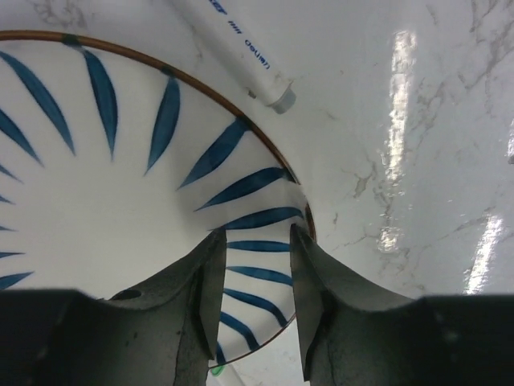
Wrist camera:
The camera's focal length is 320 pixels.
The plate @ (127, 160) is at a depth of 13.6 centimetres.
